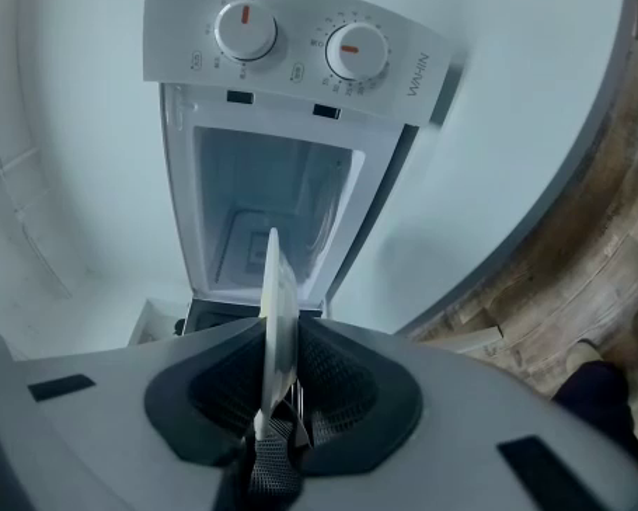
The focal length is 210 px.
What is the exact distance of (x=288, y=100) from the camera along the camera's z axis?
151 millimetres

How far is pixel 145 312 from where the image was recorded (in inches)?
78.10

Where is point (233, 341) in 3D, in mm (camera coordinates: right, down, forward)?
(-32, 35, 78)

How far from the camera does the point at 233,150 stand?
15.46 inches

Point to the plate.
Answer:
(274, 298)

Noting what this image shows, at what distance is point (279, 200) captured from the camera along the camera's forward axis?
1.713ft

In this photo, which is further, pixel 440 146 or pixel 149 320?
pixel 149 320

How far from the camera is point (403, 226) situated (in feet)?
0.74

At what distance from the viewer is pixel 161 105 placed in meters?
0.13

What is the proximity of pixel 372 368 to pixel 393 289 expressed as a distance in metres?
0.18

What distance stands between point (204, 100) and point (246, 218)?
0.39 m

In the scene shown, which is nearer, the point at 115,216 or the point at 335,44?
the point at 335,44

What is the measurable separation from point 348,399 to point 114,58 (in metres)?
1.72

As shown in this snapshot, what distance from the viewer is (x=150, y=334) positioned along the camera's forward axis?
229.4 centimetres

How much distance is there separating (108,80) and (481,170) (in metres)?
1.75

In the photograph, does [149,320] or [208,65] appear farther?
[149,320]

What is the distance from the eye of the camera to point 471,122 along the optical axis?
0.13m

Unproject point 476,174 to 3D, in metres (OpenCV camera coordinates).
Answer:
(0.119, -0.055, 0.135)
